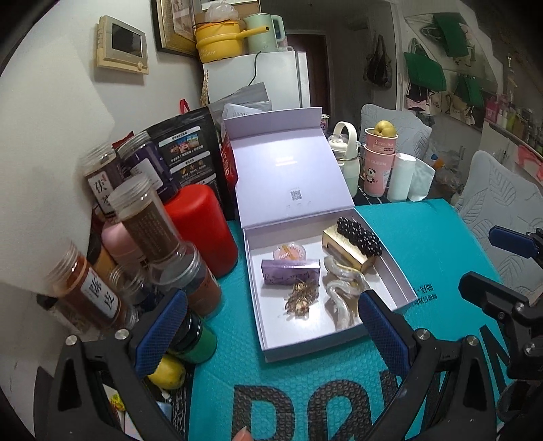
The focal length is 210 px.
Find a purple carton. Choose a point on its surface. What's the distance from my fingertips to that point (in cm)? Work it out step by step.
Where the fingertips would meet: at (270, 283), depth ~ 13.1 cm
Purple carton: at (276, 271), depth ~ 31.5 cm
Ahead = object depth - fingertip depth = 31.5 - 13.1 = 18.4 cm
Right of the fingertips ~ 0.8 cm
Down from the fingertips ~ 3.0 cm
Total distance = sqrt(ahead**2 + right**2 + down**2) = sqrt(18.4**2 + 0.8**2 + 3.0**2) = 18.7 cm
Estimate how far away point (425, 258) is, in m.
0.33
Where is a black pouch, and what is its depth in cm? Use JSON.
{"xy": [185, 140], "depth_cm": 33.8}
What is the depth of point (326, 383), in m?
0.21
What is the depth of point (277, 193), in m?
0.39
